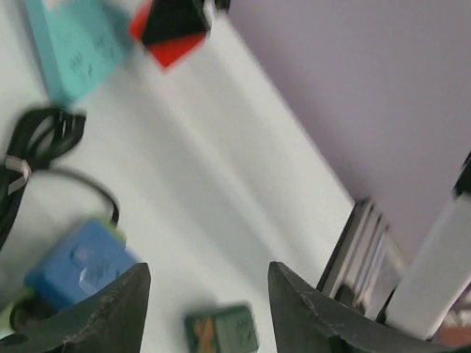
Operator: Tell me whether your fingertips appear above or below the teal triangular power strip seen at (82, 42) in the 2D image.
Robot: below
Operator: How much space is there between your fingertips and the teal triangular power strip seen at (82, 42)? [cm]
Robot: 35 centimetres
